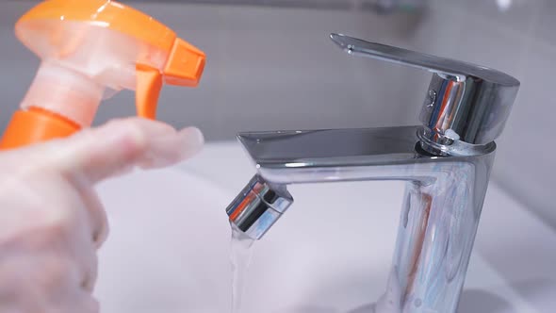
pixel <15, 191> vs pixel <298, 139> nearer: Pixel <15, 191>
lens-to-faucet lever handle located at <450, 92> distance: 44.6 cm
depth reading for pixel <67, 178>: 40.6 cm
